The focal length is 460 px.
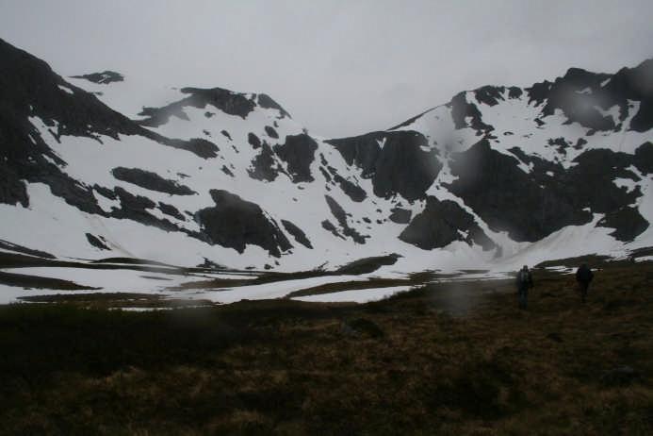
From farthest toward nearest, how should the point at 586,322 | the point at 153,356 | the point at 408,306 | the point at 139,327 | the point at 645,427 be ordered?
the point at 408,306, the point at 586,322, the point at 139,327, the point at 153,356, the point at 645,427

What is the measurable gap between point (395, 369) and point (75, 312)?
40.4 ft

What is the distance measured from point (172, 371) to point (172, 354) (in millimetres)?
1720

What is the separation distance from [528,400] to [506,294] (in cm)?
2149

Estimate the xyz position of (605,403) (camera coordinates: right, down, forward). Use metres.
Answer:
(7.16, 4.75, 11.91)

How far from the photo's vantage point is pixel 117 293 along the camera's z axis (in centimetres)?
4731

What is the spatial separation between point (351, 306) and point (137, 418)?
24505mm

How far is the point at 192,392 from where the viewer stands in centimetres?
1216

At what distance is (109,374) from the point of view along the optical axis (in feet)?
41.4

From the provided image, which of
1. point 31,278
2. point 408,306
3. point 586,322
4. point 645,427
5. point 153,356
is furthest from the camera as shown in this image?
point 31,278

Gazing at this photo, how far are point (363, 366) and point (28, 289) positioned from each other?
39.9m

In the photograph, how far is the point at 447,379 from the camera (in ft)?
45.6

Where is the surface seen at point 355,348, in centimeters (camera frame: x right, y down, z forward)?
(112, 500, 1777)

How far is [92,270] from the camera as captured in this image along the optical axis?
194 ft

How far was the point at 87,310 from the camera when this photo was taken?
18562mm

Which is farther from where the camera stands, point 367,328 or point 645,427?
point 367,328

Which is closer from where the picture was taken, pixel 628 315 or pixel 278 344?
pixel 278 344

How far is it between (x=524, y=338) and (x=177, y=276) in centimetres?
5933

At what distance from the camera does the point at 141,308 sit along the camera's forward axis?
32.7 metres

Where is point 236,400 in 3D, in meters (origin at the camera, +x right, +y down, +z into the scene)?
(-2.31, 4.70, 11.95)

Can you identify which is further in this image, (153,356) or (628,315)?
(628,315)

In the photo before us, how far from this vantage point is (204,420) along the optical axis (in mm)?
10703

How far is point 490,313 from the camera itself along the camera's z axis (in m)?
25.8
